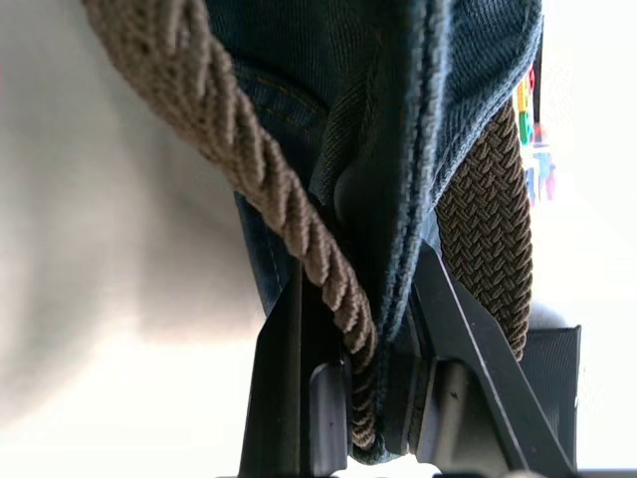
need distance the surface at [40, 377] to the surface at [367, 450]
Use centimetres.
roughly 6.9 cm
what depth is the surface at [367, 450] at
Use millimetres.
Roughly 69 mm from the viewpoint.
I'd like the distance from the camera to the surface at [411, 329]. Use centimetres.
The surface at [411, 329] sits about 6.1 cm away.
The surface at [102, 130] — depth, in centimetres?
About 8.6 cm.
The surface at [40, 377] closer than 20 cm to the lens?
Yes.
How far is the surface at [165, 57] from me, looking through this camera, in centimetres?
Approximately 6.1 cm.
